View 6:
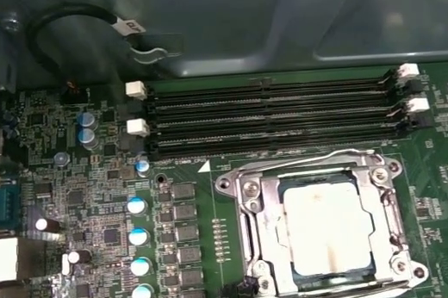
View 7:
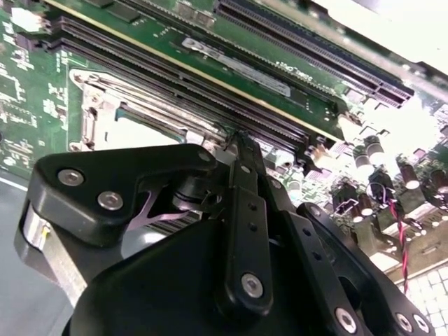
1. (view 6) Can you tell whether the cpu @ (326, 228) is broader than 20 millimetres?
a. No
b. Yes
b. Yes
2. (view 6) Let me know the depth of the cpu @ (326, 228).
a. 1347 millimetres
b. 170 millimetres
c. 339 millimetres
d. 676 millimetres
b. 170 millimetres
